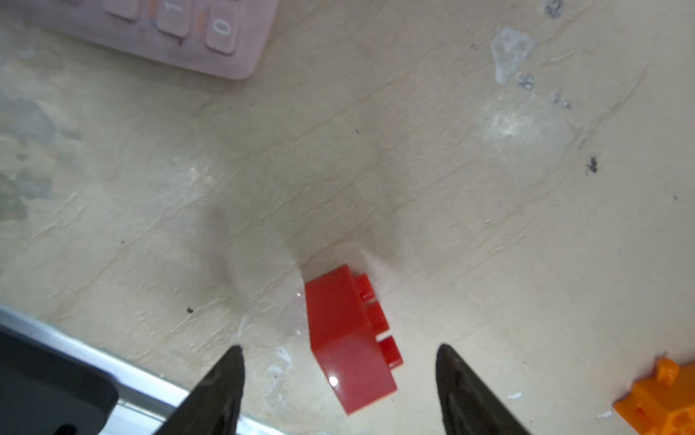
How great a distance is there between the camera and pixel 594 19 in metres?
0.10

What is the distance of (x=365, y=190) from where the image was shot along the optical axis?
0.10m

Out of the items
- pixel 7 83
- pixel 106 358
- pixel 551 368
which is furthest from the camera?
pixel 551 368

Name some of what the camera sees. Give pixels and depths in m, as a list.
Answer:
- small red lego [349,341]: 0.089 m
- pink calculator [149,6]: 0.063 m

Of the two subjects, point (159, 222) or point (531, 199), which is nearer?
point (159, 222)

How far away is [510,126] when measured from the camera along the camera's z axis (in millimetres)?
108

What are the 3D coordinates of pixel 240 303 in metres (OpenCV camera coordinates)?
(-0.042, 0.031, 0.110)

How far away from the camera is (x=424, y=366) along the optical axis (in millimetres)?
144

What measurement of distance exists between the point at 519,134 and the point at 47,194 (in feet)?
0.54

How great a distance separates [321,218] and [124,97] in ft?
0.23

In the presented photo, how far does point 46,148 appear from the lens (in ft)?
0.26

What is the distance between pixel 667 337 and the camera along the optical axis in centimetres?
17.7

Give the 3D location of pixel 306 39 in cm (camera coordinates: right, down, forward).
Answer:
(-1.3, -5.1, 8.3)

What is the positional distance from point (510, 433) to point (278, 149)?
0.09m

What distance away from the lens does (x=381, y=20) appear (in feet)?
0.28

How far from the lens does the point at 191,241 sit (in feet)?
0.32

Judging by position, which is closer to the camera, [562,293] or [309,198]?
[309,198]

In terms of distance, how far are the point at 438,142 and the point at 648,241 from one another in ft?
0.42
